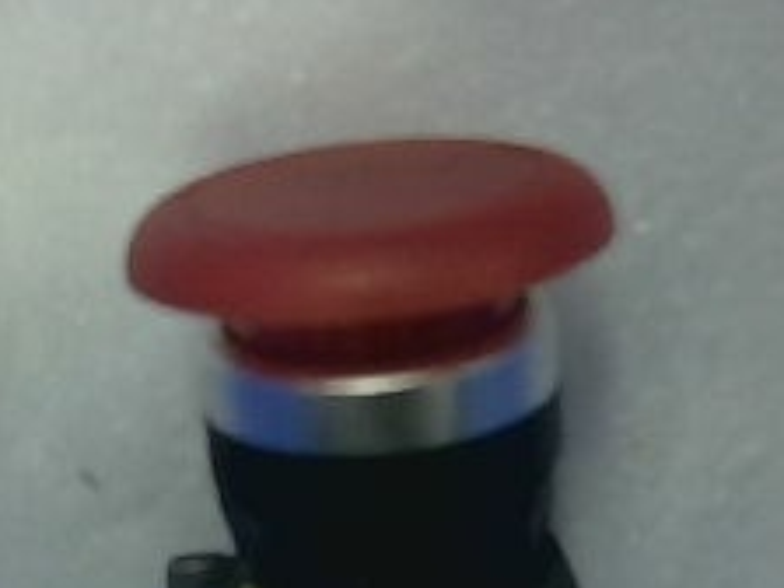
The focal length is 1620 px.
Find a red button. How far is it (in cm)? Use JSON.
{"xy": [358, 239], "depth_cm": 11.6}
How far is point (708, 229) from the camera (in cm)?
14.9
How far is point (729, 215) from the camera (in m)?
0.15
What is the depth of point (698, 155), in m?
0.15
